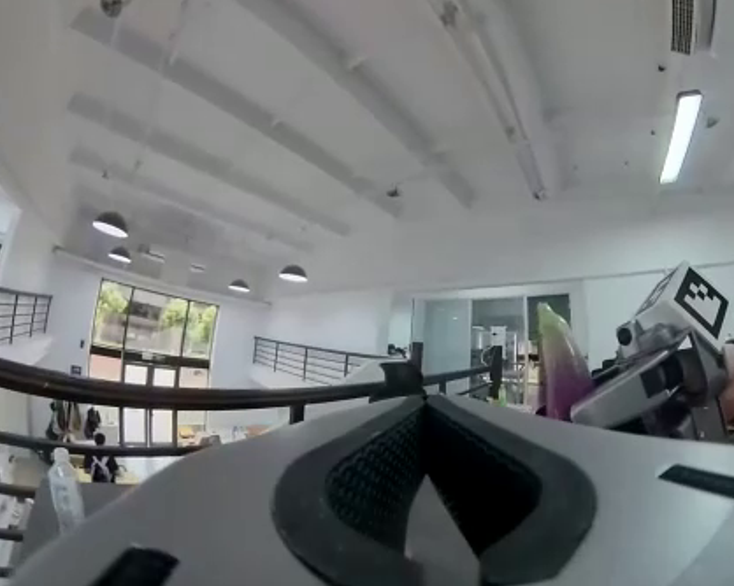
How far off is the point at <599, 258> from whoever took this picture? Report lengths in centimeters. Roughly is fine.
240
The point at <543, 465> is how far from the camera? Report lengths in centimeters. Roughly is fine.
5
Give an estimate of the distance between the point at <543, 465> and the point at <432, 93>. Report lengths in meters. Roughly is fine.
2.92
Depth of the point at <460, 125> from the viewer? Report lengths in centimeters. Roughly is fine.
241
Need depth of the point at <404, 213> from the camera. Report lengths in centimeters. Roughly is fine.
469
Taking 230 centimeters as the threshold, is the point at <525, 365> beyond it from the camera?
yes
